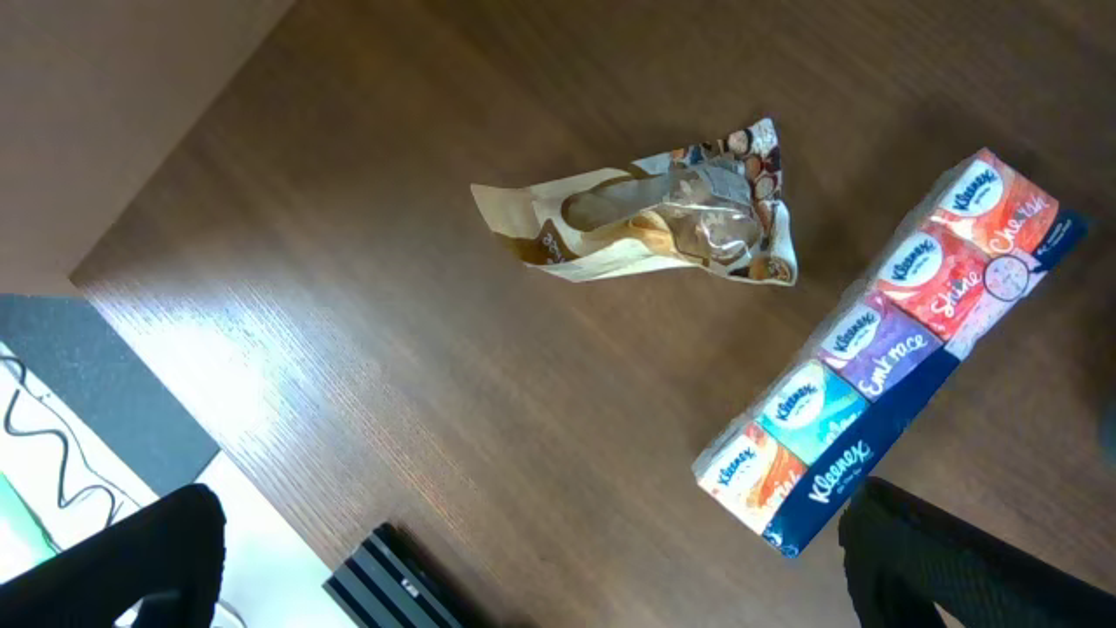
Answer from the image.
- How long is the long tissue pack located at [986, 234] in reality? Answer in a sentence.
- The longest visible dimension of the long tissue pack located at [986, 234] is 26.3 centimeters.
- distance the long tissue pack located at [986, 234] and the brown snack packet located at [687, 210]
Answer in a sentence.
- The real-world distance between the long tissue pack located at [986, 234] and the brown snack packet located at [687, 210] is approximately 17.3 centimeters.
- How far is the brown snack packet from where the picture was taken? Tell me briefly.
- The depth of the brown snack packet is 36.7 centimeters.
